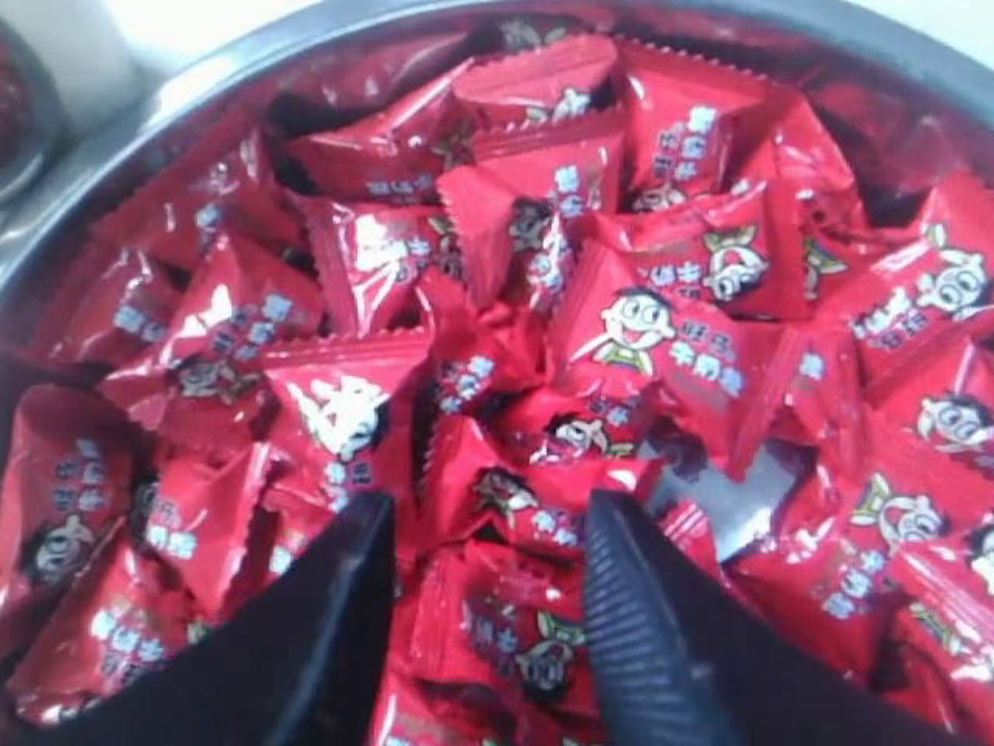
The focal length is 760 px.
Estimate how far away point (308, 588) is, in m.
0.09
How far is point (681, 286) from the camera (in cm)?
14.1
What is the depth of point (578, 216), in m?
0.14
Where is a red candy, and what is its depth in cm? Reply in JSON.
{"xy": [191, 387], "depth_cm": 14.0}
